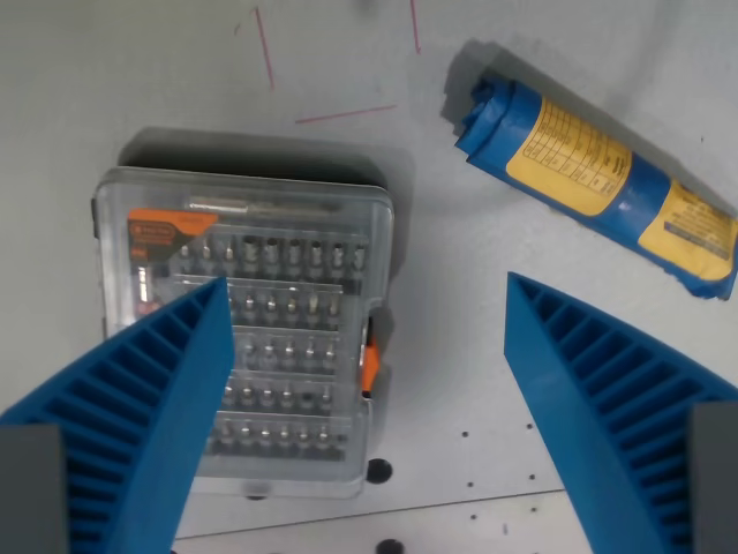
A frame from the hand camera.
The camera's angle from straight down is 25 deg.
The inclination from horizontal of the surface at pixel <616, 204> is 11 deg.
